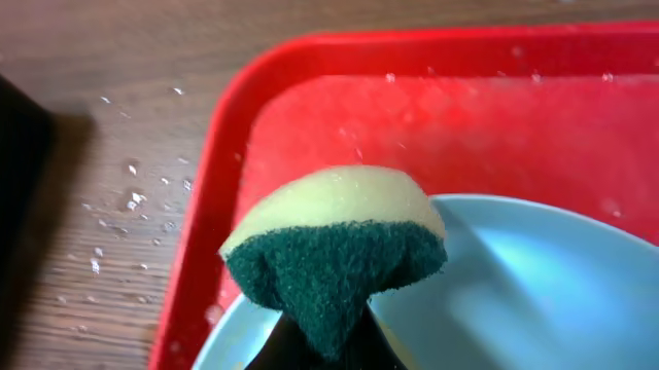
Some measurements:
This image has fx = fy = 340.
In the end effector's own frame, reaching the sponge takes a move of 0.002 meters right, 0.034 meters up and 0.018 meters back.
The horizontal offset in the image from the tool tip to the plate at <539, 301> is 0.073 meters right.
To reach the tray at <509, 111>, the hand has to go right.
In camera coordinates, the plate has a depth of 0.115 meters.
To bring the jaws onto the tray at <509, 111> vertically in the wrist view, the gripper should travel 0.038 meters up.
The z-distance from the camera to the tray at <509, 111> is 0.143 meters.
